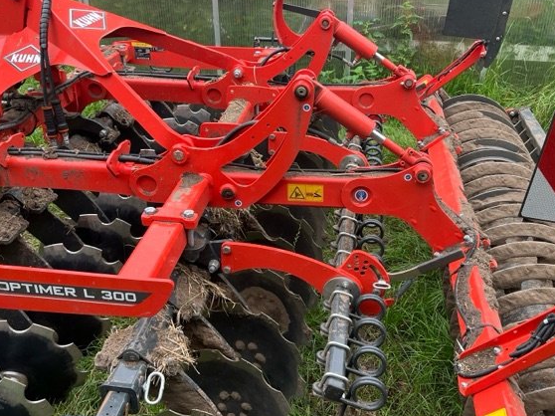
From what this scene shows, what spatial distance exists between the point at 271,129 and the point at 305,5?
3.79 m

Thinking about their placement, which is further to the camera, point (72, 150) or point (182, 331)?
point (72, 150)

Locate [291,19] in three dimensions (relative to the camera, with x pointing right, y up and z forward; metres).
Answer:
(0.13, 1.72, 6.03)

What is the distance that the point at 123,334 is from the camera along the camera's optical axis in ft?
7.03

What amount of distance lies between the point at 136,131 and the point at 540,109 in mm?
3376

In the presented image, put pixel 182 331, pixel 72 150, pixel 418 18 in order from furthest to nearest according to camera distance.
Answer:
pixel 418 18
pixel 72 150
pixel 182 331

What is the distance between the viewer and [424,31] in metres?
5.91

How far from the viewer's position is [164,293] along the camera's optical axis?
6.42ft

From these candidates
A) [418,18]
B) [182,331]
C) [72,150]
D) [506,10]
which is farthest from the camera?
[418,18]

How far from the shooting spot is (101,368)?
205 centimetres

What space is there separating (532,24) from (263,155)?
10.6 ft

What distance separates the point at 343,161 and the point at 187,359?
4.42 ft

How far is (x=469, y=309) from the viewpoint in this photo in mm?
2370

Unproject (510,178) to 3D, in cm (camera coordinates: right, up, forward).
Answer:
(120, 15, 338)

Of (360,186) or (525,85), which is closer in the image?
(360,186)

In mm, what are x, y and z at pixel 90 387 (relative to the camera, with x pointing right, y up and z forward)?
(-860, -824, 3027)

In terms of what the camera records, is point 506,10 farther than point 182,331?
Yes

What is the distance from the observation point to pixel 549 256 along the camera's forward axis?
9.00 ft

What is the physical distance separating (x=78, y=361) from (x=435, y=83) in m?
2.47

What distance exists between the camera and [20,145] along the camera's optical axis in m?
2.86

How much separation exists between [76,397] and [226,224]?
103cm

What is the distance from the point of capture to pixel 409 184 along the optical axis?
98.1 inches

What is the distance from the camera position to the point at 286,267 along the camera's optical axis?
2488mm
